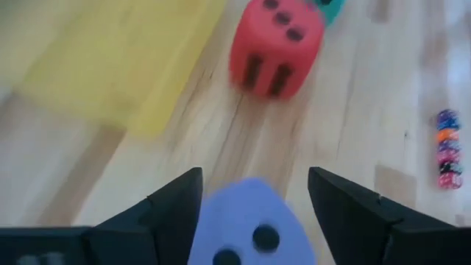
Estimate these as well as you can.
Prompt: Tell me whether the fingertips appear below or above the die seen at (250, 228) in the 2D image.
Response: above

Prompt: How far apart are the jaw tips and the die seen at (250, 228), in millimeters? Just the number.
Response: 51

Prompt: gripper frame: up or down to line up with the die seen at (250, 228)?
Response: down

